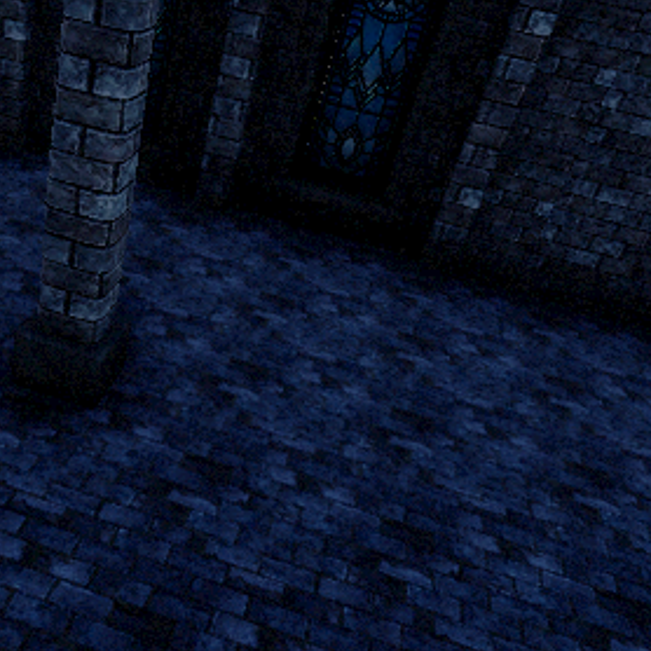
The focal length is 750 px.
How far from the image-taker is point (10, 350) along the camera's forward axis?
598 cm

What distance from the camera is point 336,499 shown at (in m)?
5.58

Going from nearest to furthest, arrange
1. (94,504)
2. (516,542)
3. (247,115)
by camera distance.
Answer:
(94,504), (516,542), (247,115)

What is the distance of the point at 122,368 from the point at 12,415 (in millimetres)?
1155

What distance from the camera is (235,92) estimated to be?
921cm

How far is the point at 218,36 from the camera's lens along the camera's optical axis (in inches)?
363

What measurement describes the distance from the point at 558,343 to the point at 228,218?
165 inches

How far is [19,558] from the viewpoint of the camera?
4.21 metres

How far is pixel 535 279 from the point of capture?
393 inches

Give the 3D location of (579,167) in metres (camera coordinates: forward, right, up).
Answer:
(9.35, 2.74, 1.75)

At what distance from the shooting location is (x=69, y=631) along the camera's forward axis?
12.8ft

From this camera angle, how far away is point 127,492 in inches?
196

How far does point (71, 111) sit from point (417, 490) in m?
3.75

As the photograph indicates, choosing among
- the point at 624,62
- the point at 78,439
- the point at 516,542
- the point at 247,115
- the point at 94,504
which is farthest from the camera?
the point at 247,115

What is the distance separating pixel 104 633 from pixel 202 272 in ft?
15.9

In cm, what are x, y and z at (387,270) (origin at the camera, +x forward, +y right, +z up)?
(962, 67, 65)

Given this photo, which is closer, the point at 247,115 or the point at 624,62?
the point at 624,62

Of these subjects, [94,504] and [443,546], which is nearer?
[94,504]

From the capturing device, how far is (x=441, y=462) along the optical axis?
20.9 ft

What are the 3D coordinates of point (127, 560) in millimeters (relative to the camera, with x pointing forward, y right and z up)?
(4465, -1245, -1478)

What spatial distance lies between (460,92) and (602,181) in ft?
6.22

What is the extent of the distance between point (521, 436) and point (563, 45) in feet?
14.3
